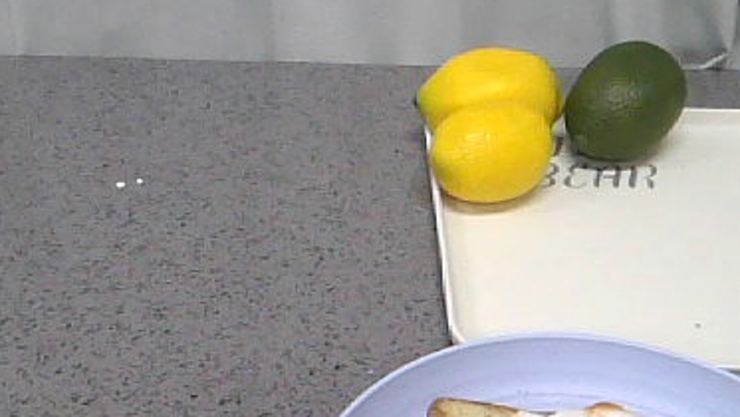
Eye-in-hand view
Question: What does the lemon at pixel (489, 147) measure across (cm)? No need to be exact.
Answer: ~7 cm

Question: i need the depth for the lemon at pixel (489, 147)
Use cm. No need to be exact.
Answer: ~54 cm

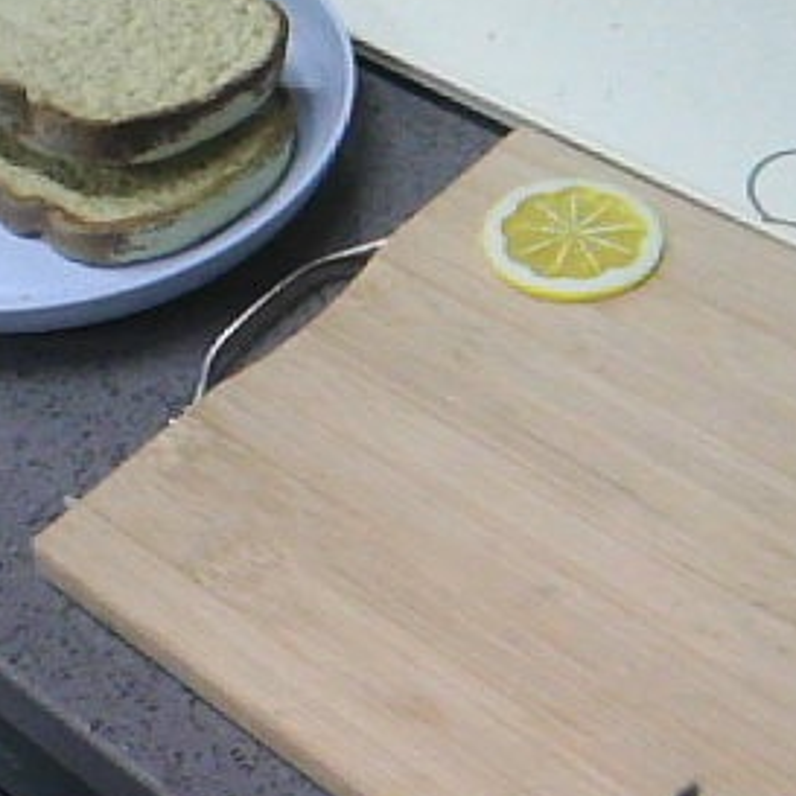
Question: i need the depth for the lemon
Use cm. No need to be exact.
Answer: ~47 cm

